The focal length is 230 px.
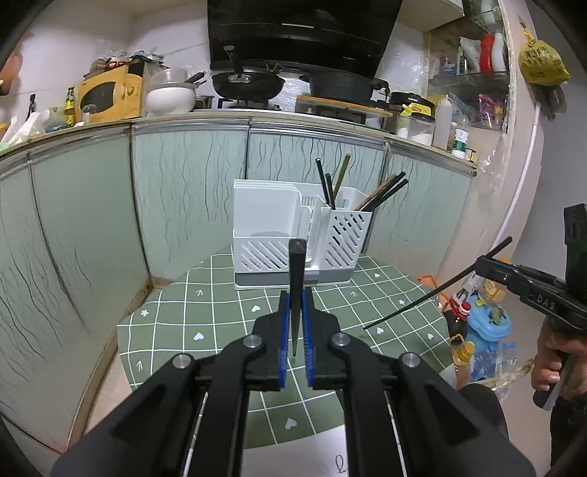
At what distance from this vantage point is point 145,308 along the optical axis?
313 mm

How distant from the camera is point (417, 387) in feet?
0.170

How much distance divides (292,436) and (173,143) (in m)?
0.813

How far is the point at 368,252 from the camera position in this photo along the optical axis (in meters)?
0.837

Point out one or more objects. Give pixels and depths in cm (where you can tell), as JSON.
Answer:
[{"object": "green checked table", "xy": [220, 316], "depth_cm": 34.3}, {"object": "white utensil holder", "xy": [335, 249], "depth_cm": 41.1}, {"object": "black chopstick", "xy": [296, 283]}]

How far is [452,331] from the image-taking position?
60.3 cm

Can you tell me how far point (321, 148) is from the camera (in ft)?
2.177

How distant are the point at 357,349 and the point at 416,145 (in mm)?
791

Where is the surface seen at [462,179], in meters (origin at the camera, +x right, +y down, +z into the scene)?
(0.680, -0.257, 0.696)

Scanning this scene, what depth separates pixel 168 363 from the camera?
62 millimetres

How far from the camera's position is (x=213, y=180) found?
0.700m

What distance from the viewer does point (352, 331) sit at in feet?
1.139

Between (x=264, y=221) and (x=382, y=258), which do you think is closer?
(x=264, y=221)

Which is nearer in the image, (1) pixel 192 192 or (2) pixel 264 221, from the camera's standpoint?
(2) pixel 264 221

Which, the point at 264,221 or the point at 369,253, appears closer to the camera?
the point at 264,221

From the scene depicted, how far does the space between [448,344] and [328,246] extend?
306mm

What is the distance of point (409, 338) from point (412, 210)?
0.559m

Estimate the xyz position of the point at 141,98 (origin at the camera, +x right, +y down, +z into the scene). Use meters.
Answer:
(-0.674, -0.641, 0.671)
